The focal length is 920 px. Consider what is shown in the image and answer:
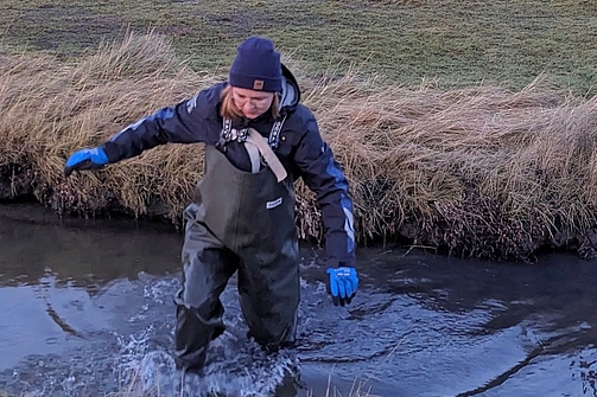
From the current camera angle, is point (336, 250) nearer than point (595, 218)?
Yes

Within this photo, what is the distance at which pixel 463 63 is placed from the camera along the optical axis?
9.32 metres

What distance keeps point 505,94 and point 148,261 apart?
3337 millimetres

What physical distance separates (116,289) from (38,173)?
1396mm

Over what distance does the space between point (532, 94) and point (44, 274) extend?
414 cm

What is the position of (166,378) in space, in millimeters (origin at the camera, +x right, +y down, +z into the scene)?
(-674, 923, 4683)

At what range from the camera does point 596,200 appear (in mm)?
6299

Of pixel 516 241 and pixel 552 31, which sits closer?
pixel 516 241

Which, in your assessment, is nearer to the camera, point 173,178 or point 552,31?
point 173,178

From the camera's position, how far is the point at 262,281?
451 cm

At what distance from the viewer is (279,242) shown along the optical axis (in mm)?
4403

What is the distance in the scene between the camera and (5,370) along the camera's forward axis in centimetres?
480

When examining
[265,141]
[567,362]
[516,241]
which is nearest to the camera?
[265,141]

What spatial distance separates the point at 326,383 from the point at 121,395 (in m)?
1.15

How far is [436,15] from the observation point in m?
11.8

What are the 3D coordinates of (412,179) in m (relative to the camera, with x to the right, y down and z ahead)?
(0.78, -0.13, 6.28)

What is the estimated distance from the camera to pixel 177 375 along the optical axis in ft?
15.4

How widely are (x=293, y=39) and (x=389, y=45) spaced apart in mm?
1050

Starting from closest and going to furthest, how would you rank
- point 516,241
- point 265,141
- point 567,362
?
point 265,141 < point 567,362 < point 516,241

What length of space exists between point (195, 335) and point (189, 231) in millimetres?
519

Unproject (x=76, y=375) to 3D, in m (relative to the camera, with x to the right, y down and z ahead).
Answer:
(-1.15, 0.92, 4.75)

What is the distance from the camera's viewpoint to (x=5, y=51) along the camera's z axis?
8.23 meters

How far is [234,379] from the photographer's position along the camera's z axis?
4793 millimetres
